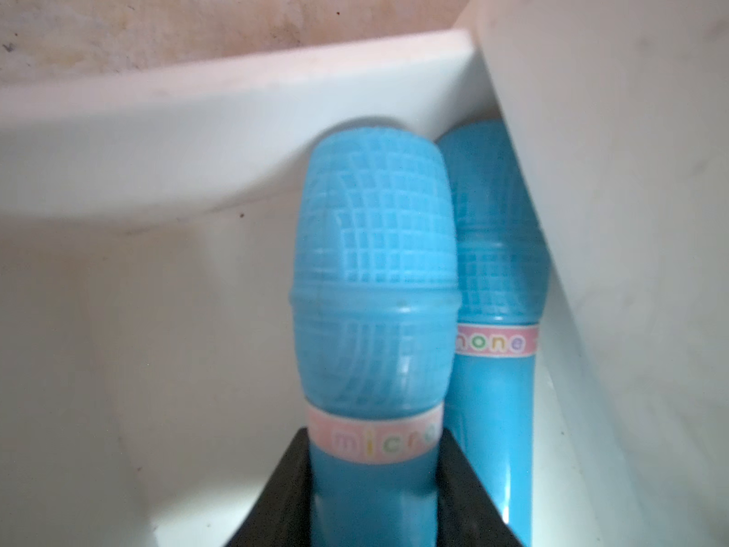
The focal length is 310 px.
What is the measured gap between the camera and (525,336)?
0.320 feet

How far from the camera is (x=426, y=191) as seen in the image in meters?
0.075

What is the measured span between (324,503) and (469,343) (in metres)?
0.059

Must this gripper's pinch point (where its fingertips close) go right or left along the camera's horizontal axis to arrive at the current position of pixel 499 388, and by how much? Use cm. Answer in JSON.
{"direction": "right", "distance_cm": 4.1}

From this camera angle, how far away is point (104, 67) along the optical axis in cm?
17.2

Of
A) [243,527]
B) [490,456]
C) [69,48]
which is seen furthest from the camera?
[69,48]

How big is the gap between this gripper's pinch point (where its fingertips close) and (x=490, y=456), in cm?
3.8

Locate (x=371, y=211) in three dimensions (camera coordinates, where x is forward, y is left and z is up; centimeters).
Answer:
(7.2, -0.2, 1.4)

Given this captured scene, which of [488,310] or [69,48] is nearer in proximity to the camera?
[488,310]

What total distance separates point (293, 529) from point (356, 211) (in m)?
0.068

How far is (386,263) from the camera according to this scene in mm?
72

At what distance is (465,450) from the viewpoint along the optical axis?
9.8 centimetres

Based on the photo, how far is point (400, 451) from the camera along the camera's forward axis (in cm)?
7.3

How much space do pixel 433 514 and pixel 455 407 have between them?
0.099 ft

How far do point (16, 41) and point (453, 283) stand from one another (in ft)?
0.811

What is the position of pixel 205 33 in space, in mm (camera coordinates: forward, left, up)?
(193, 99, 141)

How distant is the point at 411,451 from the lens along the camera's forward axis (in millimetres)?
74

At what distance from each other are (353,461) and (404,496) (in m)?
0.014

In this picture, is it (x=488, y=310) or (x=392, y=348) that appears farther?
(x=488, y=310)

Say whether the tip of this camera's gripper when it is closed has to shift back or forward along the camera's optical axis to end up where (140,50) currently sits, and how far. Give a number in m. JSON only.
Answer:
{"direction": "forward", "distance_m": 0.084}

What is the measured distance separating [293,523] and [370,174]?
7.5 centimetres

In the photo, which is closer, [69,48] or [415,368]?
[415,368]

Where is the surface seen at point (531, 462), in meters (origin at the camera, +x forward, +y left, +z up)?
(0.102, -0.056, -0.059)

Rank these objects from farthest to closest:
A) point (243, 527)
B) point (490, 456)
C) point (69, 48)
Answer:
point (69, 48), point (490, 456), point (243, 527)

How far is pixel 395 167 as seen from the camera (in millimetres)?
72

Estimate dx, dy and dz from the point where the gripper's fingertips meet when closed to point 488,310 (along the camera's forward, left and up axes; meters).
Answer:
(0.001, -0.037, 0.038)

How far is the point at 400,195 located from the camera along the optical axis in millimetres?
72
